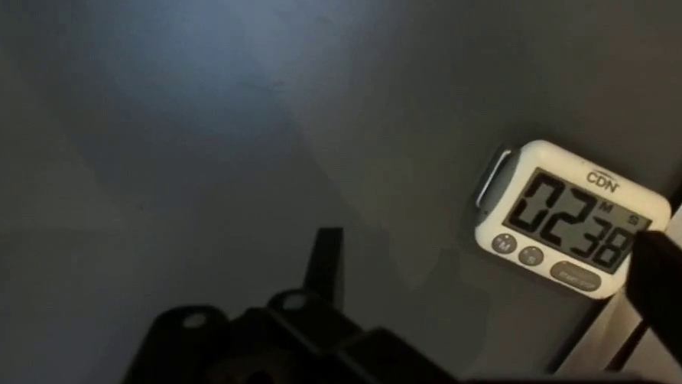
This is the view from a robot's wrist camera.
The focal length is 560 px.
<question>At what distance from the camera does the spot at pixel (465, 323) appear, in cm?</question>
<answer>32.0</answer>
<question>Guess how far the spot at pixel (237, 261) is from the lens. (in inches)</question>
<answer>12.9</answer>
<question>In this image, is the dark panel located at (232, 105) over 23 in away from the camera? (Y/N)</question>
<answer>N.</answer>
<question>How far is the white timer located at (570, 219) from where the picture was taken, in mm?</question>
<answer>263</answer>
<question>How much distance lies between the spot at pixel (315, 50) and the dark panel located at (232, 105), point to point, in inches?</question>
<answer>2.1</answer>
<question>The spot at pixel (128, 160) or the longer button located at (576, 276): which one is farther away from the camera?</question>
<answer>spot at pixel (128, 160)</answer>
